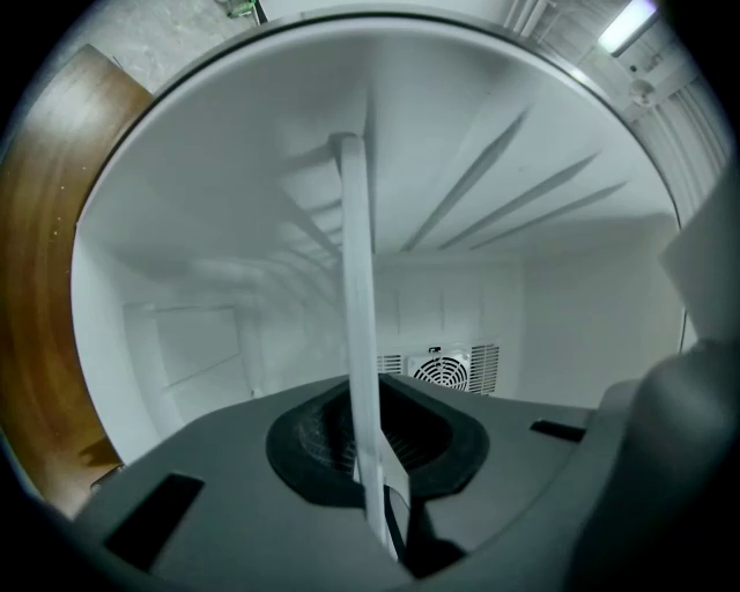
**Question:** Find the distance between the fan vent and the camera.
**Answer:** 0.212 meters

**Question:** the depth at the spot at pixel (452, 310)?
**Answer:** 0.216 meters

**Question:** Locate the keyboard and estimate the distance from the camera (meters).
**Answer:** Not in view

**Question:** what depth is the spot at pixel (435, 271) at
**Answer:** 0.217 meters

